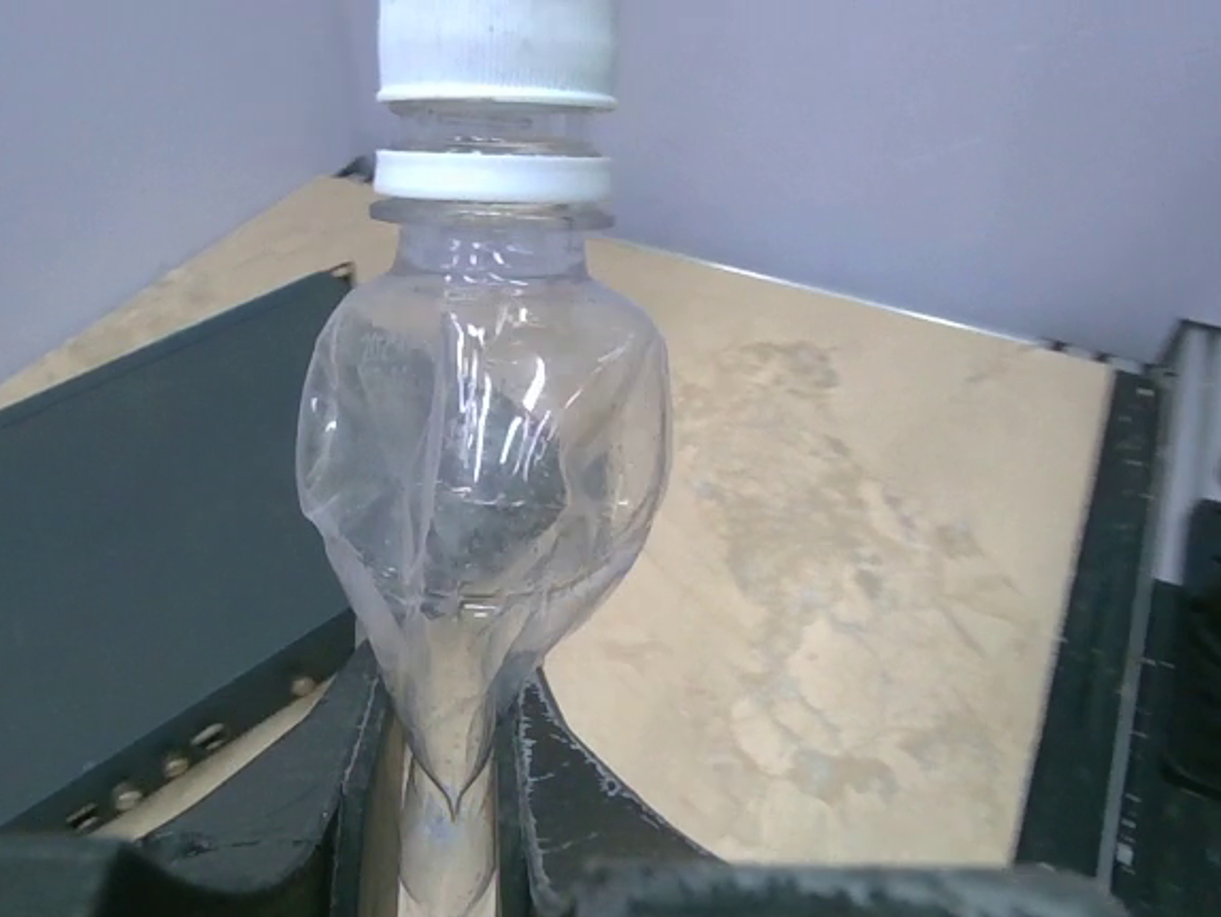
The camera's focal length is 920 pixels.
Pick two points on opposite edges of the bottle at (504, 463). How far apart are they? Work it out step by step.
True size ~ 5.1 cm
Edges: (298, 463), (668, 463)
Size in the image = 668 - 298 = 370 px
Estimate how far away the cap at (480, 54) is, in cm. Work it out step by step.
True size ~ 2.8 cm
Edges: (379, 54), (613, 54)
Size in the image = 613 - 379 = 234 px
Depth = focal length * true size / size in the image = 920 * 2.8 / 234 = 11.0 cm
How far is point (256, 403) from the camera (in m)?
0.57
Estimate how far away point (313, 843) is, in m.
0.07
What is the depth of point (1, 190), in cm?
63.4
